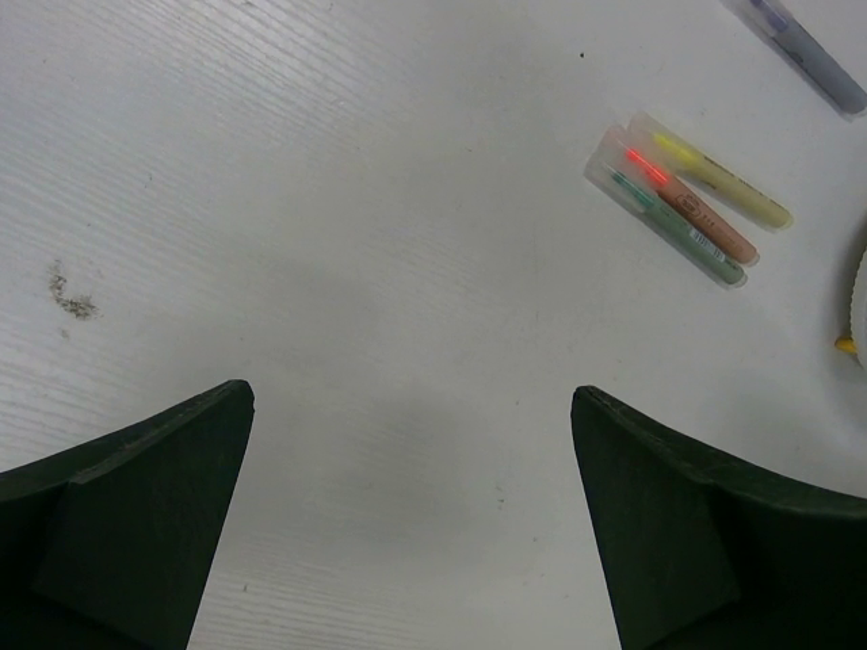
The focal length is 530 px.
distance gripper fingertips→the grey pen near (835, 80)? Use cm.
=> roughly 30.7 centimeters
